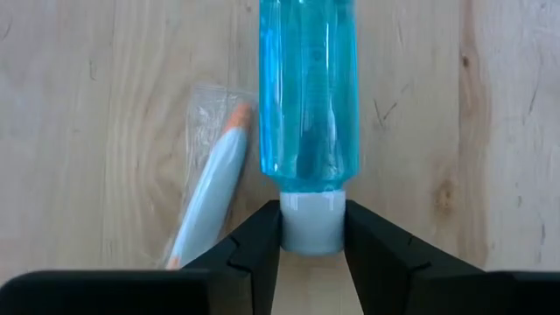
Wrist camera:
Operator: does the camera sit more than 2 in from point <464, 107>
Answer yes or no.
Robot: yes
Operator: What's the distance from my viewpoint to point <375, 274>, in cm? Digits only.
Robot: 7.5
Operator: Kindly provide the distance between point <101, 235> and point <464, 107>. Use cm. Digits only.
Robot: 14.6
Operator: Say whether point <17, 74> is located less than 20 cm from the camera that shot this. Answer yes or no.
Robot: yes
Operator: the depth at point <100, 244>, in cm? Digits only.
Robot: 10.5
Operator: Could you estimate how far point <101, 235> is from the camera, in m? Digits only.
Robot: 0.105
